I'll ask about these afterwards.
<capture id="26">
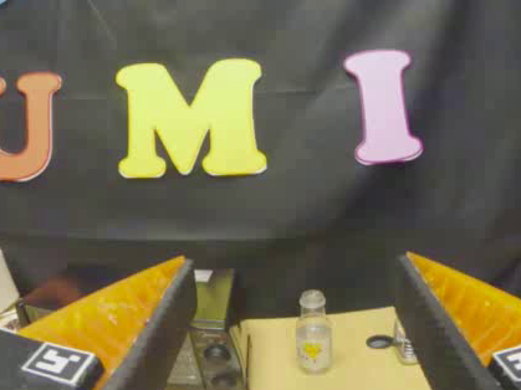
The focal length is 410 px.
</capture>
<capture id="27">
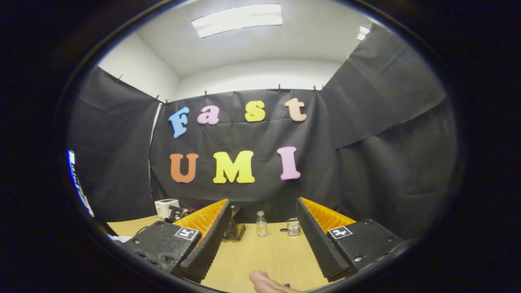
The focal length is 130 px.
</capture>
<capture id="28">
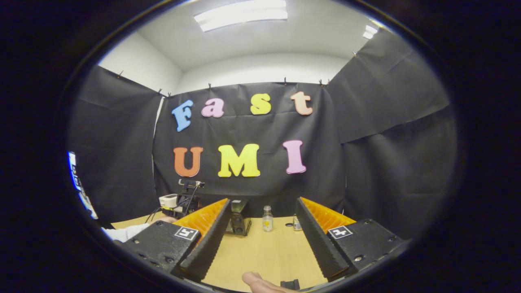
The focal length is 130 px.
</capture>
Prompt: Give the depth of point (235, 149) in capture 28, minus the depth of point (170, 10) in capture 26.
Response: 25.3 cm

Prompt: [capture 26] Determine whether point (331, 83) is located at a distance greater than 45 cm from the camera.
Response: yes

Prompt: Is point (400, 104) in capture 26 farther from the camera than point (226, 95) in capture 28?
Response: no

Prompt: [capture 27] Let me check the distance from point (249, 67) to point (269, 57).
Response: 56.8 cm

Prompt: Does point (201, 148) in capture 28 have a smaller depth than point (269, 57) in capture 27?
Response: yes

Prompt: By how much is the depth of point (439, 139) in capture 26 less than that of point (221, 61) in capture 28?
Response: 107.0 cm

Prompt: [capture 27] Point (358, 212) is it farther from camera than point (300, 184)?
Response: no

